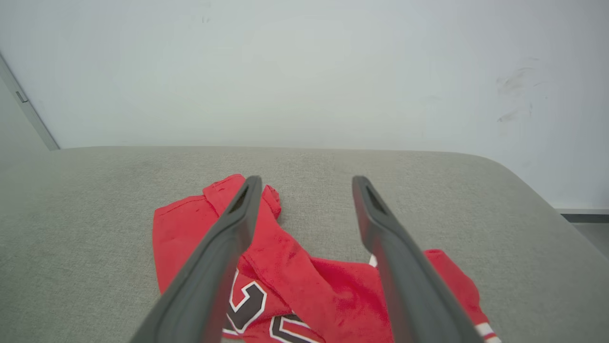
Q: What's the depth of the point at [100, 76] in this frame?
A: roughly 62.9 cm
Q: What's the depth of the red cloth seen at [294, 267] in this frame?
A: roughly 20.9 cm
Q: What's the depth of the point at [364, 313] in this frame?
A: roughly 17.7 cm
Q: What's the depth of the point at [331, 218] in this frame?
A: roughly 31.1 cm
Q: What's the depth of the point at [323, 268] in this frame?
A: roughly 20.8 cm
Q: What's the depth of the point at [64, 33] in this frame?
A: roughly 57.3 cm
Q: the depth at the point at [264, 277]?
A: roughly 21.0 cm
